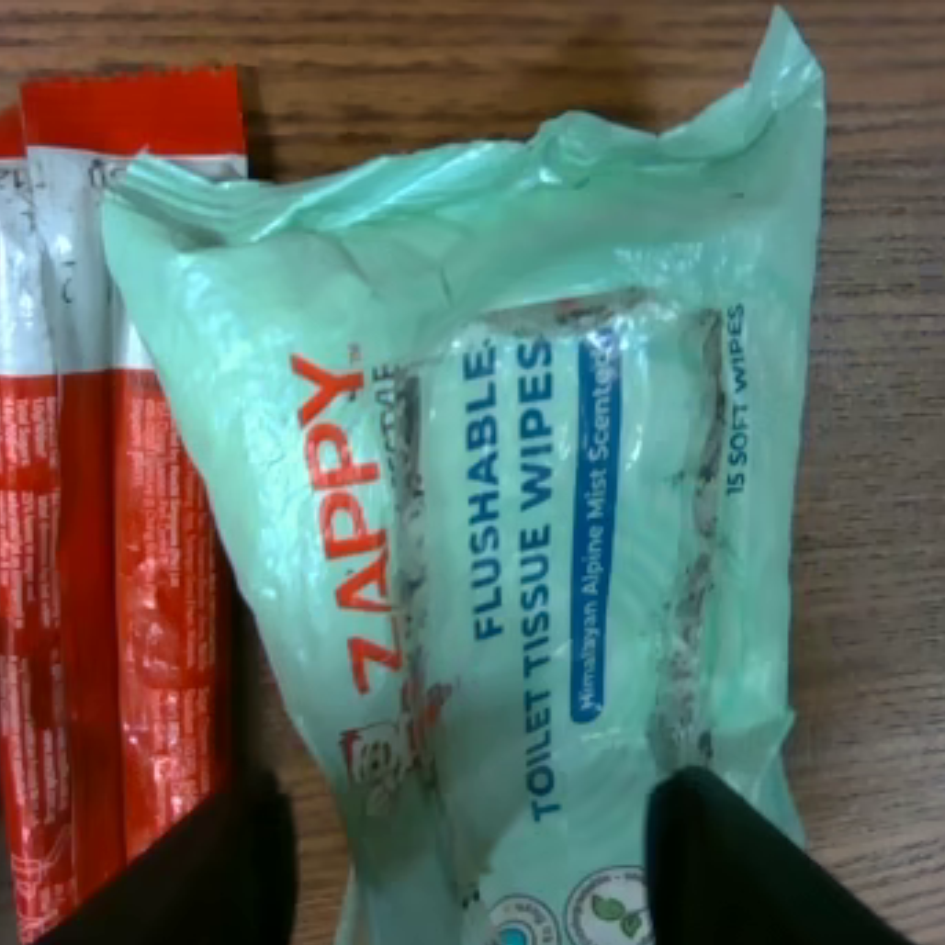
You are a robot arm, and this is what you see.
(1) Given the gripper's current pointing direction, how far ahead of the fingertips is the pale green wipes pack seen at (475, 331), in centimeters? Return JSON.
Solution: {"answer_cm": 1.3}
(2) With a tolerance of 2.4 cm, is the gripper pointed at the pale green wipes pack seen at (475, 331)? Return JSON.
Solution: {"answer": false}
